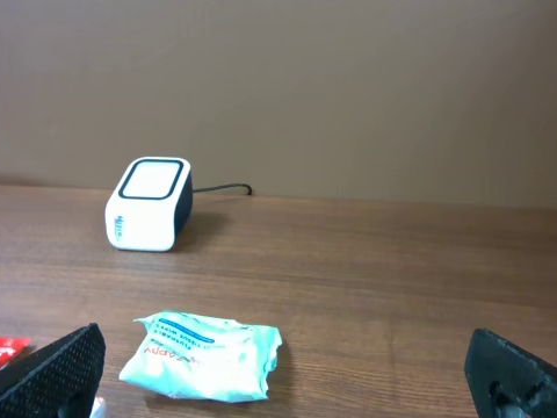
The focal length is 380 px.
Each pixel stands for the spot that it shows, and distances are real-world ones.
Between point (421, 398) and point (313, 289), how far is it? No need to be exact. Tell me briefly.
Best guess: 16cm.
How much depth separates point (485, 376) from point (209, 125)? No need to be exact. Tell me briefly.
by 52cm
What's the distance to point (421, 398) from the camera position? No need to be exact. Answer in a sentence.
It's about 29cm away.
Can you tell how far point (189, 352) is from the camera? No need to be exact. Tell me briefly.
Roughly 29cm from the viewpoint.
